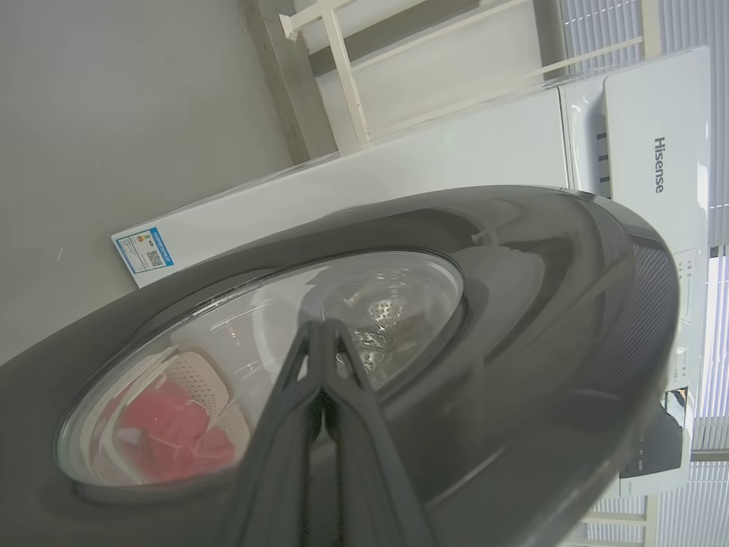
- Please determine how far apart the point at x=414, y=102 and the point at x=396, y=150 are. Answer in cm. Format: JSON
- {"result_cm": 92.5}
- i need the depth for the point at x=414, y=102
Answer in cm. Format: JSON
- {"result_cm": 125.5}
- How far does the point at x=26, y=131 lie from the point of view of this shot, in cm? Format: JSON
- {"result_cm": 57.6}
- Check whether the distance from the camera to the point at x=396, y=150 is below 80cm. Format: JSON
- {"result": true}
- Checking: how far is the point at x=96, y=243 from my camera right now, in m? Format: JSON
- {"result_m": 0.653}
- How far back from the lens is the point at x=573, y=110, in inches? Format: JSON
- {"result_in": 15.3}
